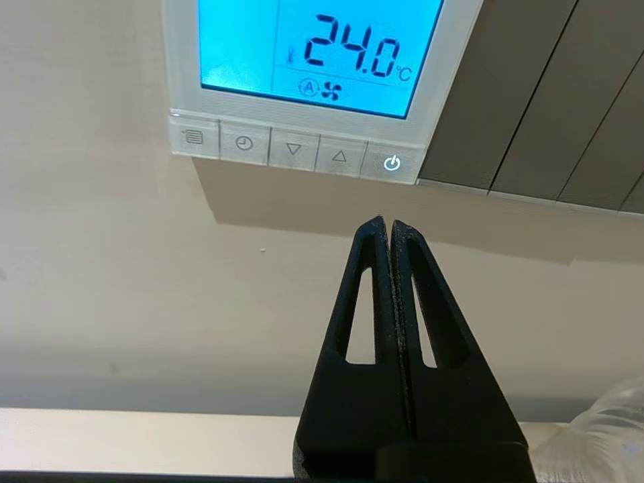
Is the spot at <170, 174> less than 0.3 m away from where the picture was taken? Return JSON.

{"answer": true}

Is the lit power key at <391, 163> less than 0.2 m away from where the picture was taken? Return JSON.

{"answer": true}

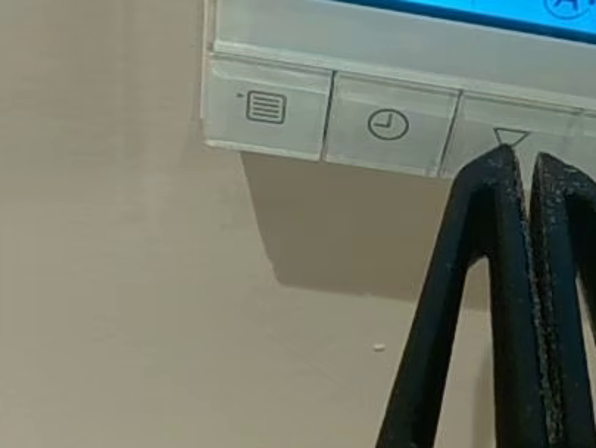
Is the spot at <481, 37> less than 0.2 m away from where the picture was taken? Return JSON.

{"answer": true}

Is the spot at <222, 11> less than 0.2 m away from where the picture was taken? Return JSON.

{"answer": true}

